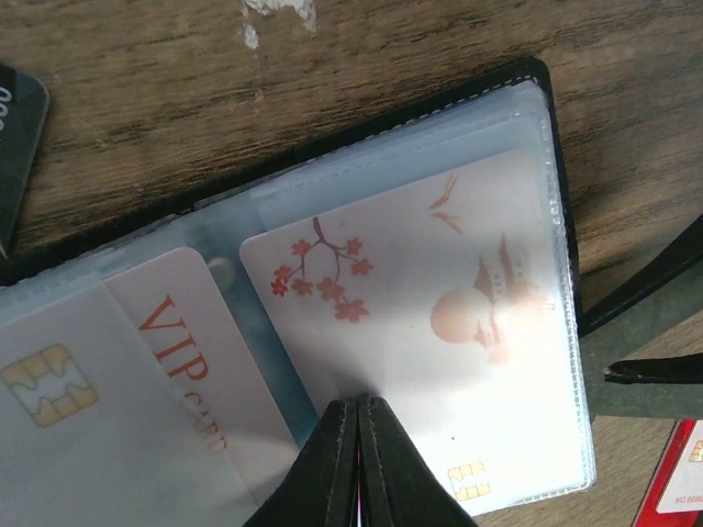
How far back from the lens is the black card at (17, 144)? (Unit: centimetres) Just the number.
6.6
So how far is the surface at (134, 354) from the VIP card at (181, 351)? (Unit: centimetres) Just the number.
0.7
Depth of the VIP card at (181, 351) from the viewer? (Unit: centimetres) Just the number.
7.0
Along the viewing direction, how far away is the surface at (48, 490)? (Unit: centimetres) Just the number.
6.7
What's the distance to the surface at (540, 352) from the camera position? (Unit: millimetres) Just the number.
90
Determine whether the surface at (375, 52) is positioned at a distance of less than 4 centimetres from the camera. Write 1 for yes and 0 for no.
0
